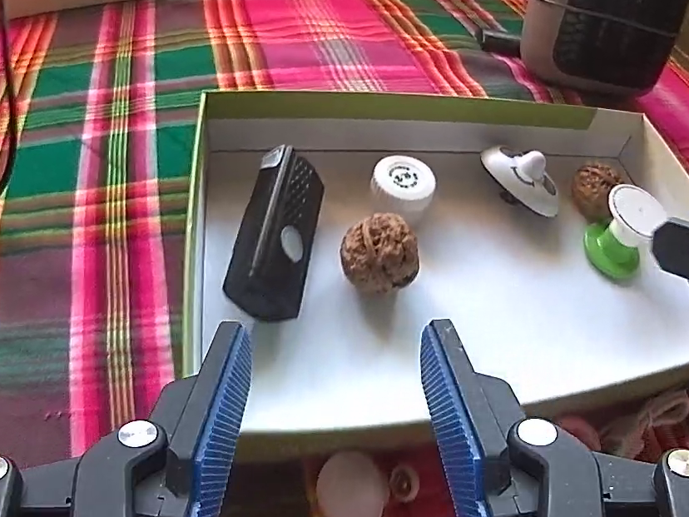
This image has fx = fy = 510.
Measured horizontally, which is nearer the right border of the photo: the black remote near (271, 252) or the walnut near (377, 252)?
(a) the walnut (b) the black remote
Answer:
(a) the walnut
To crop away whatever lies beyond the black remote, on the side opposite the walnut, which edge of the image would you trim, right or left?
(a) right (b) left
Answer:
(b) left
